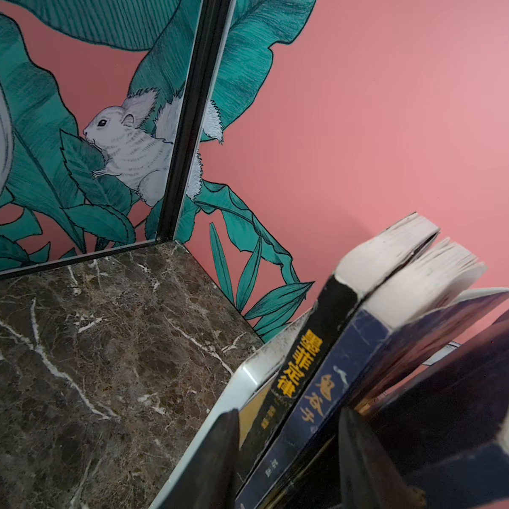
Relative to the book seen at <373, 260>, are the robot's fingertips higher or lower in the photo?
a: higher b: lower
b
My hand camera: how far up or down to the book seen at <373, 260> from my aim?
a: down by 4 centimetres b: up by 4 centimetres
b
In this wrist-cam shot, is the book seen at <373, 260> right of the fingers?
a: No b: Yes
b
